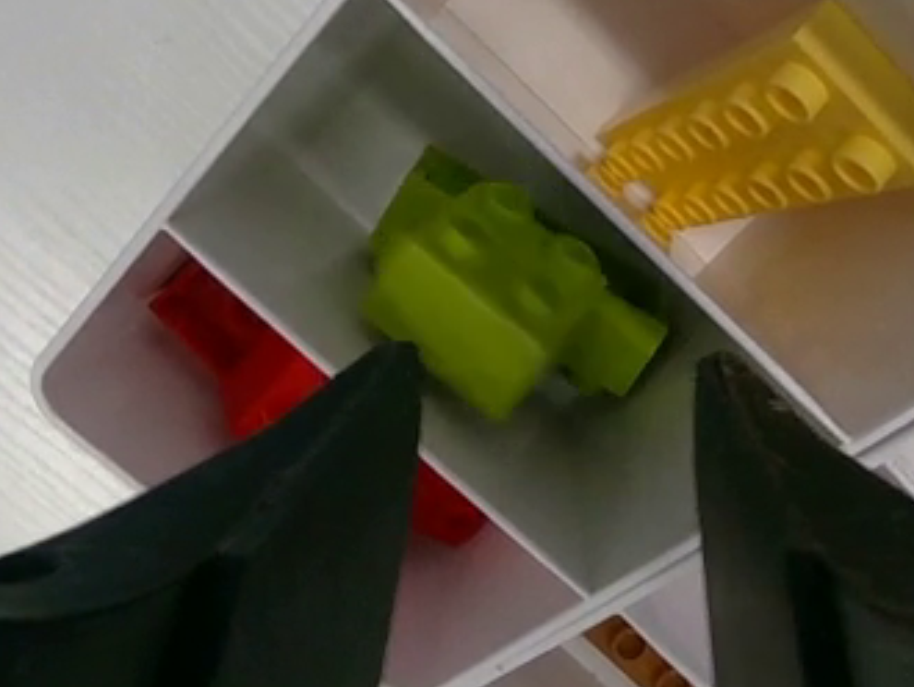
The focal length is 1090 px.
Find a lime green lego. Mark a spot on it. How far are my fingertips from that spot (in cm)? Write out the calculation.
Where the fingertips would meet: at (549, 371), depth ~ 14.9 cm
Lime green lego: at (505, 300), depth ~ 19.3 cm
Forward = object depth - fingertip depth = 19.3 - 14.9 = 4.4 cm
Right of the fingertips ~ -0.9 cm
Down from the fingertips ~ -0.8 cm
Distance = sqrt(forward**2 + right**2 + down**2) = sqrt(4.4**2 + (-0.9)**2 + (-0.8)**2) = 4.6 cm
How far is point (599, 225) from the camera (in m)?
0.246
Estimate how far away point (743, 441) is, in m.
0.107
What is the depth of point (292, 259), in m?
0.193
